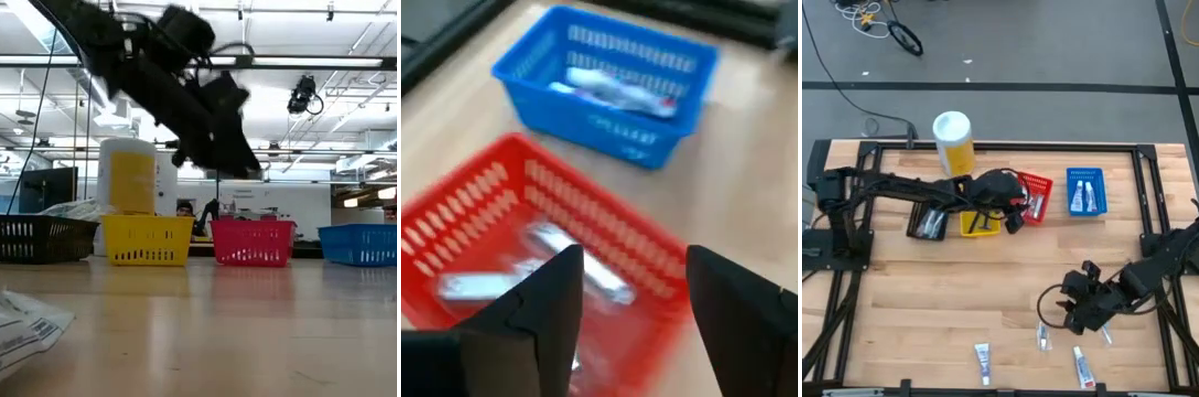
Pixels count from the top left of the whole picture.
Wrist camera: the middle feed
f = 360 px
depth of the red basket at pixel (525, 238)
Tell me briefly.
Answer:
About 23.6 cm from the camera.
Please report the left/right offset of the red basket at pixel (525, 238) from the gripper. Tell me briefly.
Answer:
For the red basket at pixel (525, 238): 6.3 cm left.
